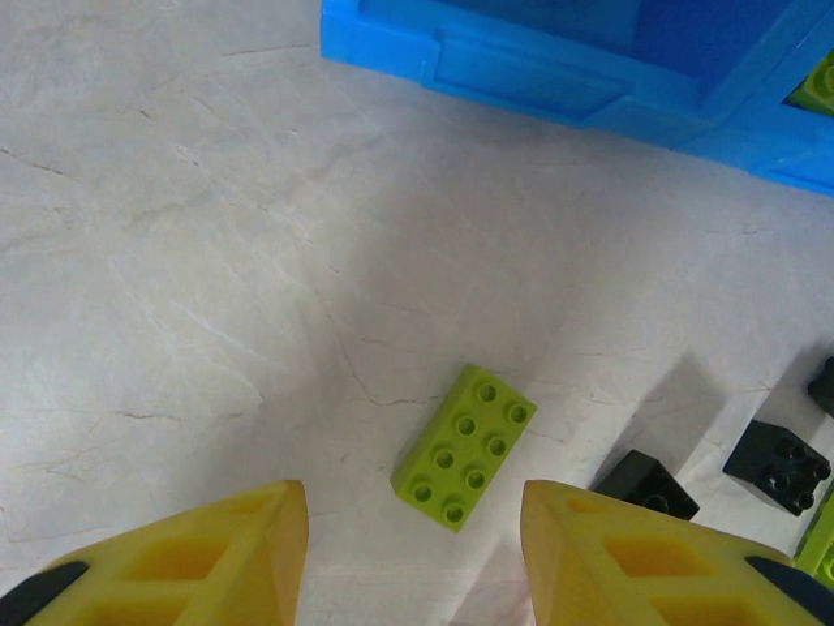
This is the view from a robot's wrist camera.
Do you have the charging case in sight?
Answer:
No.
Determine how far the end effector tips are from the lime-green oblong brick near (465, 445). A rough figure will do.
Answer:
12cm.
